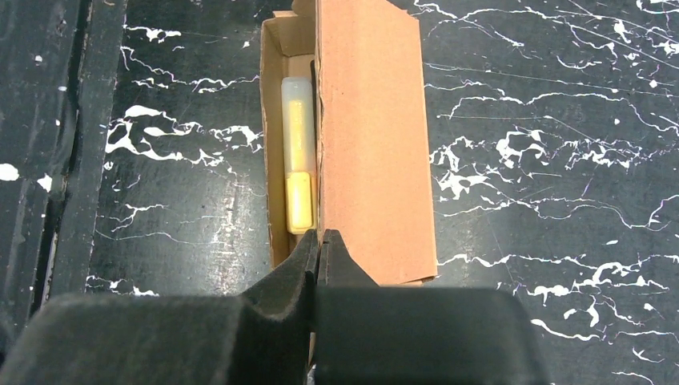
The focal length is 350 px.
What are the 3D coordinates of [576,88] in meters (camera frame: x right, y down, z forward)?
(0.201, -0.091, 0.292)

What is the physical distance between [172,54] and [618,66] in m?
0.37

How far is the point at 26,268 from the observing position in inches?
10.13

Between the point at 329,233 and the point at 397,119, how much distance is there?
10.0 centimetres

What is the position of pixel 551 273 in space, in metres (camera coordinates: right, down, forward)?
(0.171, 0.063, 0.279)

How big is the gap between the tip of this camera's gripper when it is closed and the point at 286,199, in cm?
10.1

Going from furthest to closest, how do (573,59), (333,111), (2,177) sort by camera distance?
(573,59) → (2,177) → (333,111)

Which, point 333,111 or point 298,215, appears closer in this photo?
point 333,111

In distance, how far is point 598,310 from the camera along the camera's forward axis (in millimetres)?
279

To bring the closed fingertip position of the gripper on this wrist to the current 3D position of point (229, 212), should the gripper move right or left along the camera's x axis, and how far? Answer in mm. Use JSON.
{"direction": "left", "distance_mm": 77}

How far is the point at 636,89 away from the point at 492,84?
12.9cm

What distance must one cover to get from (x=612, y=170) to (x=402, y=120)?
21.0 cm

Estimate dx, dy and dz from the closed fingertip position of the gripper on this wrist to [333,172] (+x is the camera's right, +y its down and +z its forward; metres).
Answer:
(0.005, -0.029, 0.024)

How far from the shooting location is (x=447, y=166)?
0.918ft

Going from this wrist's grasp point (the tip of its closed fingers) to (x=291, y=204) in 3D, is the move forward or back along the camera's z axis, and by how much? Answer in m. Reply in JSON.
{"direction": "forward", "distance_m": 0.091}

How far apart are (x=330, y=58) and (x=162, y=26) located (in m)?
0.18

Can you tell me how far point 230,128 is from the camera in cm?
27.1

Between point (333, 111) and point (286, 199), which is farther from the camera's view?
point (286, 199)

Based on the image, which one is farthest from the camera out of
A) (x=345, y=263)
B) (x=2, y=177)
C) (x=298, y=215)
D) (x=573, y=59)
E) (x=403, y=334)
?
(x=573, y=59)

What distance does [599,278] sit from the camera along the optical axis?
28.1cm

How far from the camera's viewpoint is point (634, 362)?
27.8cm

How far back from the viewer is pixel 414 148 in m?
0.21

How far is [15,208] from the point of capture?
0.26m

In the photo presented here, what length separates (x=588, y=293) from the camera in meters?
0.28

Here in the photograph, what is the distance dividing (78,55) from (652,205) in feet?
1.59

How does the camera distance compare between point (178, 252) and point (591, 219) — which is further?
point (591, 219)

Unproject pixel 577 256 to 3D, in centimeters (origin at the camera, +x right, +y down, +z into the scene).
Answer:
(19.4, 4.9, 28.1)
